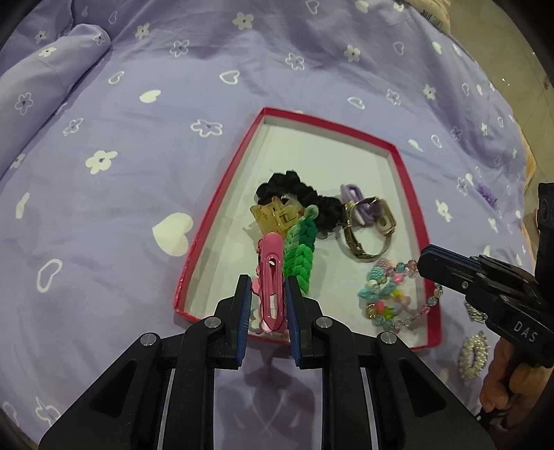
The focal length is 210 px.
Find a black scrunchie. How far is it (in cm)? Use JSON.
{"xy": [279, 185], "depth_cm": 20.8}
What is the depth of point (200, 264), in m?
0.156
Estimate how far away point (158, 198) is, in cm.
18.3
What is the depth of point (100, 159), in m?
0.191
